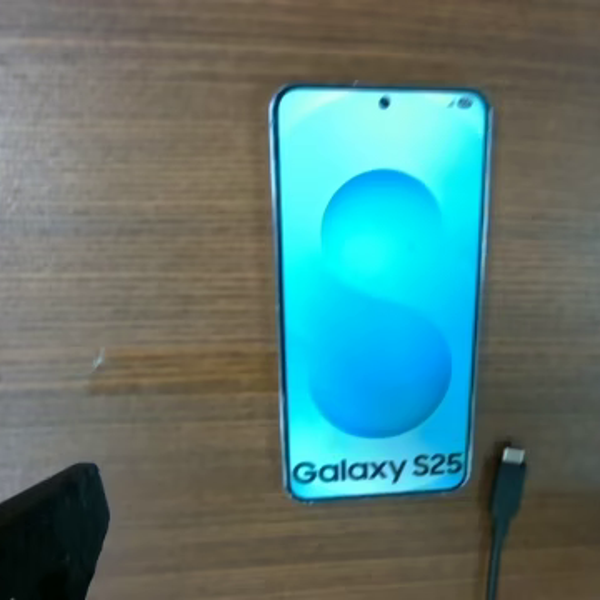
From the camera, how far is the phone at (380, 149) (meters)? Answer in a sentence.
The phone at (380, 149) appears at a camera distance of 0.172m.
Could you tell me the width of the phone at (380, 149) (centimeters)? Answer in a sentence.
A grasp on the phone at (380, 149) requires a jaw opening of about 6.9cm.
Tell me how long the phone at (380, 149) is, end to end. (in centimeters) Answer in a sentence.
Along its longest axis, the phone at (380, 149) measures 14.3cm.
